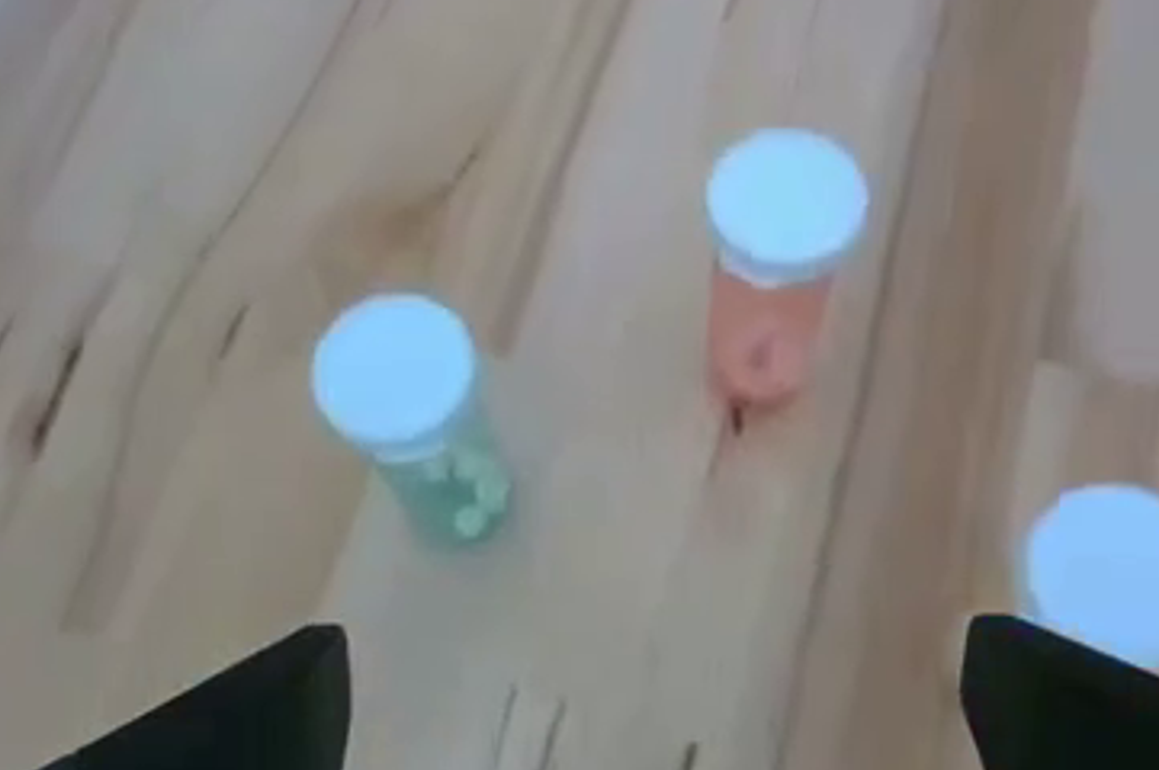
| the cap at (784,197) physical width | 26 mm. |
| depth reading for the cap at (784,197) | 171 mm. |
